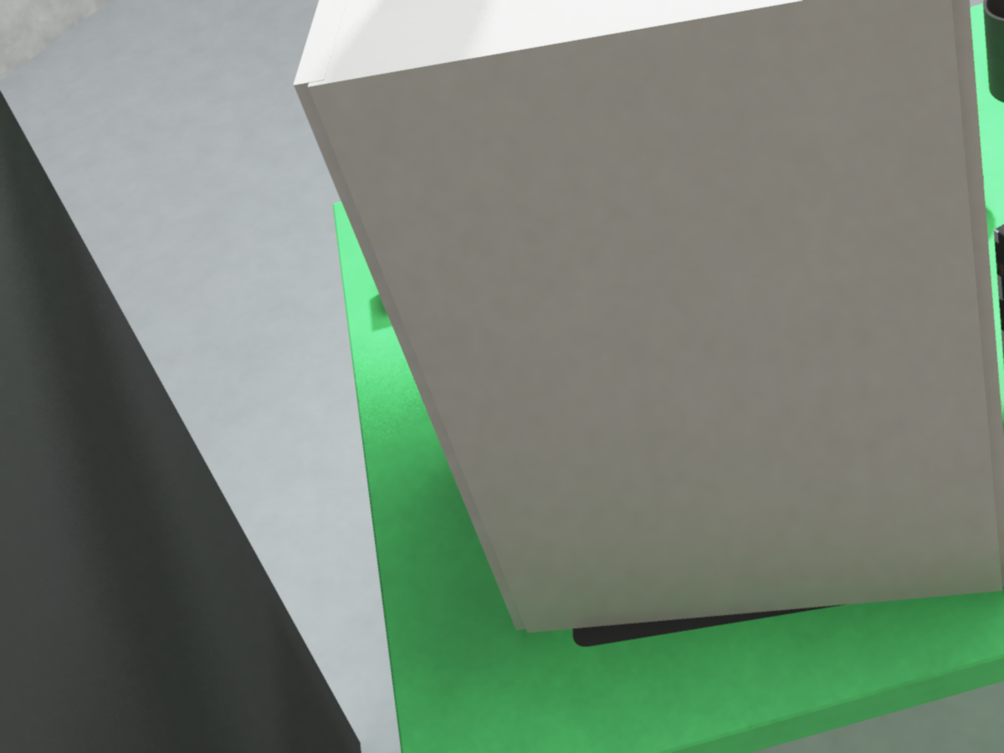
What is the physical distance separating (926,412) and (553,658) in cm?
33.8

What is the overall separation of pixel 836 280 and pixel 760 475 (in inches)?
6.83

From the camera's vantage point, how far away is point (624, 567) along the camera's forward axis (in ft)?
3.844

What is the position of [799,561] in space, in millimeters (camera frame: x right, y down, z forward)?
(206, 128, 1151)

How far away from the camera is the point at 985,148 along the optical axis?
1.497 meters

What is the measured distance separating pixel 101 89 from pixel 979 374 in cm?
312.2

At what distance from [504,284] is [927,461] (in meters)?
0.303

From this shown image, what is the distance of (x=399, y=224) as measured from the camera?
0.970 m

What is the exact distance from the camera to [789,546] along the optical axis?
1.141m

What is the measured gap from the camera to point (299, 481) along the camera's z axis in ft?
8.889

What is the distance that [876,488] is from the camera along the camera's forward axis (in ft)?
3.583

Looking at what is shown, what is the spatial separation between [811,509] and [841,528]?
2.7 cm

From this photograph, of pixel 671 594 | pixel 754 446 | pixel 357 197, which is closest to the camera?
pixel 357 197

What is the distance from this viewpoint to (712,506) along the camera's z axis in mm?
1119

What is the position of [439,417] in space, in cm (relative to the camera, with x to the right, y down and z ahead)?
(-4.1, 2.7, 108.6)

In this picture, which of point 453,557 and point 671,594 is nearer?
point 671,594

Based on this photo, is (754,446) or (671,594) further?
(671,594)

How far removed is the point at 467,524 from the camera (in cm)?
132.9

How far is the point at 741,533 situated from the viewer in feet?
3.724

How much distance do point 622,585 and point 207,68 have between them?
281.5 cm

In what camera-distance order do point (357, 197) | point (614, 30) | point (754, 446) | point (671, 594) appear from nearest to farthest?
point (614, 30) < point (357, 197) < point (754, 446) < point (671, 594)

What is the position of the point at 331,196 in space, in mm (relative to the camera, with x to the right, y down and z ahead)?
(-335, -354, 3271)
